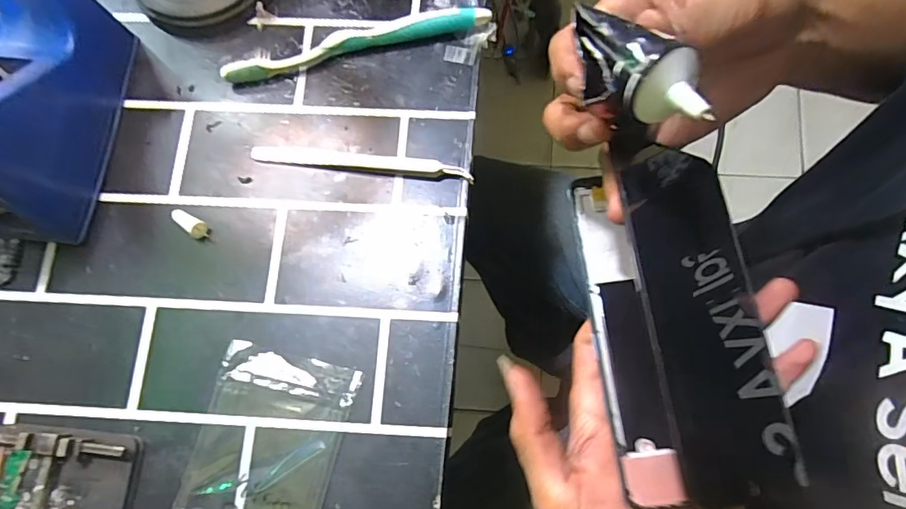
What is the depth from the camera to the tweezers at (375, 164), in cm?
32.2
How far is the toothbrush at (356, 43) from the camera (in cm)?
33.4
